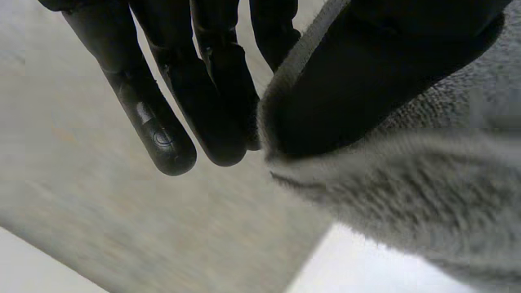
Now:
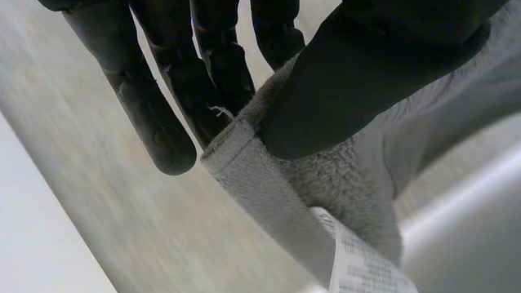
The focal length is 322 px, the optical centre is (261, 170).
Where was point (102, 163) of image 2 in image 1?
[100, 225]
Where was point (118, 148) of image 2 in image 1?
[108, 208]
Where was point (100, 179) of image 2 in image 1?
[104, 239]
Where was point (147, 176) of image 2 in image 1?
[143, 221]
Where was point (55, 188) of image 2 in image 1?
[69, 262]
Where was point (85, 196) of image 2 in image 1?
[97, 258]
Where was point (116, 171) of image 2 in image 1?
[115, 227]
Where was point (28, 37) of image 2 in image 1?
out of view
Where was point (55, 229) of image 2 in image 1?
out of view
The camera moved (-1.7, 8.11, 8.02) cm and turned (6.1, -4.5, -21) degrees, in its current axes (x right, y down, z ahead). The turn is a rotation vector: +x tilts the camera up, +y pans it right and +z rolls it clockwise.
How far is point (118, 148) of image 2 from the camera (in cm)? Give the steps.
In image 1: (108, 208)
Lens distortion: small
Without the rotation = (108, 208) rotated by (-6.1, 4.5, 21) degrees = (127, 189)
Parallax in y = 189 − 148 = 41 px
Pixels from centre = 189 − 170 = 19 px
Depth = (focal length × move down − pixels from centre × move ahead) / parallax = (322 × 8.11 − 19 × 8.02) / 41 = (2611.42 − 152.38) / 41 = 2459.04 / 41 = 60.0 cm
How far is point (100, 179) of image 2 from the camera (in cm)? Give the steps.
In image 1: (104, 239)
Lens distortion: small
Without the rotation = (104, 239) rotated by (-6.1, 4.5, 21) degrees = (111, 216)
Parallax in y = 216 − 179 = 37 px
Pixels from centre = 216 − 170 = 46 px
Depth = (focal length × move down − pixels from centre × move ahead) / parallax = (322 × 8.11 − 46 × 8.02) / 37 = (2611.42 − 368.92) / 37 = 2242.5 / 37 = 60.6 cm
